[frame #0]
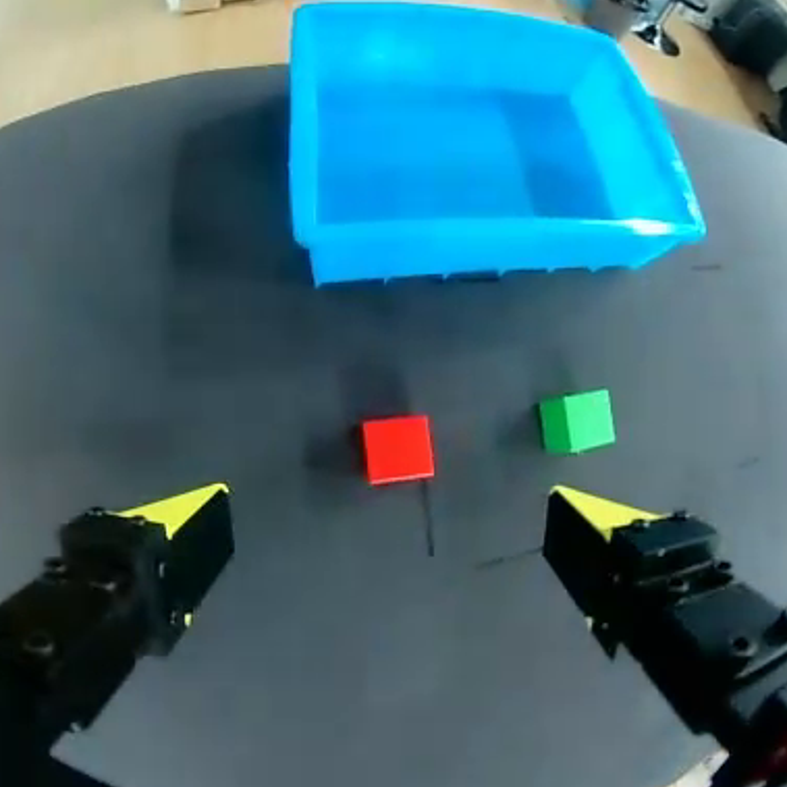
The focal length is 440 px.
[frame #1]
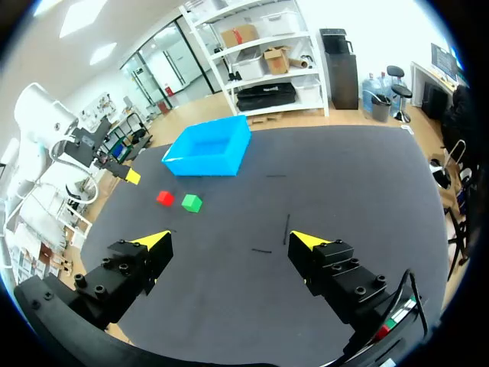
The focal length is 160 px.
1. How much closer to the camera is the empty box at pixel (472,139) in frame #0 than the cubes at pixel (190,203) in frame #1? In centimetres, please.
7.2 cm
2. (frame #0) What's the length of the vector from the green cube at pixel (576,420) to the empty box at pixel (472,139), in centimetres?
19.2 cm
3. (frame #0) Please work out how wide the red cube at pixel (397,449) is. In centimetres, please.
3.4 cm
